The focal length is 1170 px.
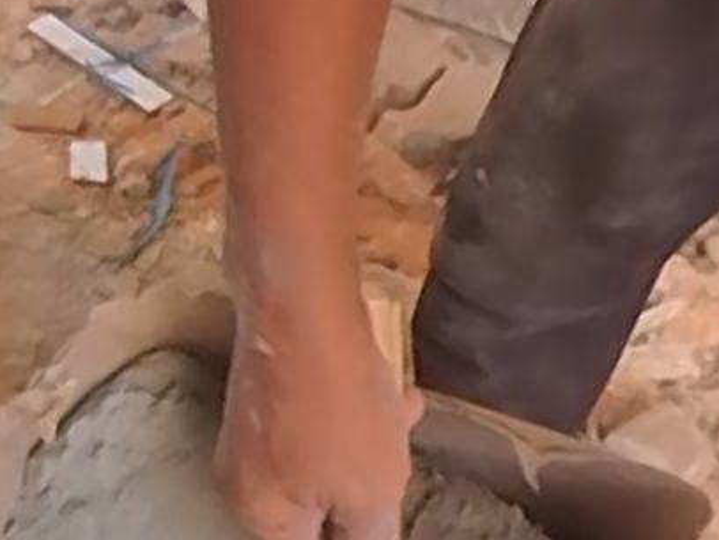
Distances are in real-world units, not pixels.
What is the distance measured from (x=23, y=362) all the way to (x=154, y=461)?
56.3 cm

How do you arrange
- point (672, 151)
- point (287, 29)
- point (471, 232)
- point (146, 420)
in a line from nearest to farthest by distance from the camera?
point (287, 29)
point (146, 420)
point (672, 151)
point (471, 232)

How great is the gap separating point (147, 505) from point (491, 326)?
0.27 meters

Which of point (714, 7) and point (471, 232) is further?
point (471, 232)

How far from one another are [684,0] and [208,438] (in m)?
0.30

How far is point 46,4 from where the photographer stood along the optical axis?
147.3 cm

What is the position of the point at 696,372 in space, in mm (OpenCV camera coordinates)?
(342, 106, 1243)

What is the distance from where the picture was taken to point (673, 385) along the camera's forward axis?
3.973 feet

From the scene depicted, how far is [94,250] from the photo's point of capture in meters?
1.19

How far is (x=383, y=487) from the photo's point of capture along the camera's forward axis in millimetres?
428

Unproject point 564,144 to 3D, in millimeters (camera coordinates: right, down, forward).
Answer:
(102, -64, 609)

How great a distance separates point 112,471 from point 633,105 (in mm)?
305

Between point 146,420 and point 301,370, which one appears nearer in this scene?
point 301,370

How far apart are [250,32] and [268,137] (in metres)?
0.04

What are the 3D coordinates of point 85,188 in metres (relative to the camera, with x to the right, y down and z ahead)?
(-0.301, -0.090, 1.260)

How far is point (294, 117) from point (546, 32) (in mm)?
249

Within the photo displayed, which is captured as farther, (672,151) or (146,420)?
(672,151)

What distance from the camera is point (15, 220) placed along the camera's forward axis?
1.20 meters

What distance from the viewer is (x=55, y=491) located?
49.3cm

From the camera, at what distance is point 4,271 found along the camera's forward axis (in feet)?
3.75

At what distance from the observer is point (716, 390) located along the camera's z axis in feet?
3.92

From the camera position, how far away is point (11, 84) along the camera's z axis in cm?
138.0

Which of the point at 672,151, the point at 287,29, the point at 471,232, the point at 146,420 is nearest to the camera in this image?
the point at 287,29
